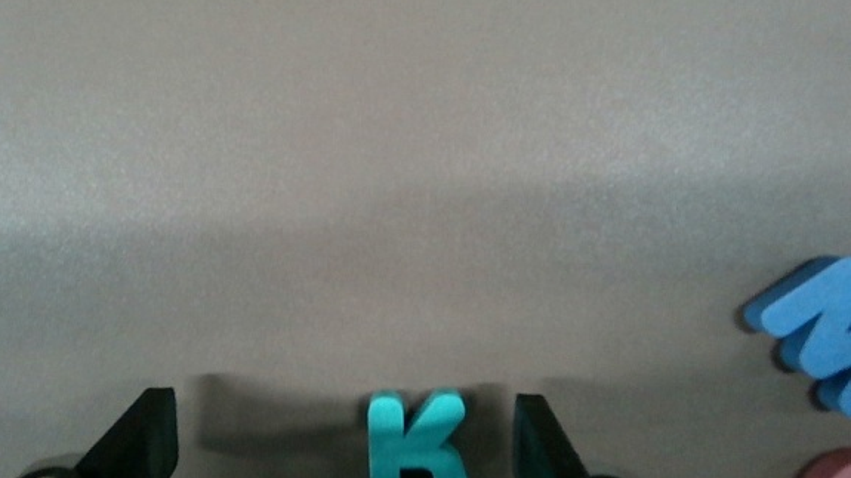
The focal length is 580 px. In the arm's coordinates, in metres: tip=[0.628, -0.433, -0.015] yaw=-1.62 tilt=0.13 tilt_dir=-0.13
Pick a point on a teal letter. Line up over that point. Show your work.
Teal letter: pixel (418, 472)
Where the gripper would land: (345, 421)
Gap right in the picture ≈ 0.020 m
Gap up in the picture ≈ -0.011 m
Picture right, in the arm's axes = (cos(yaw), sin(yaw)) = (cos(-1.62), sin(-1.62)) = (-0.049, -0.999)
Picture up, in the arm's axes = (-sin(yaw), cos(yaw)) = (0.999, -0.049)
Move = gap right * picture right + gap up * picture up = 0.020 * (-0.049, -0.999) + (-0.011) * (0.999, -0.049) = (-0.012, -0.019) m
Target = tip + move = (0.628, -0.433) + (-0.012, -0.019) = (0.616, -0.452) m
Distance to move = sqrt((-0.012)^2 + (-0.019)^2) = 0.022 m
Lined up before moving (within 0.02 m)? 0.022 >= 0.02, so no
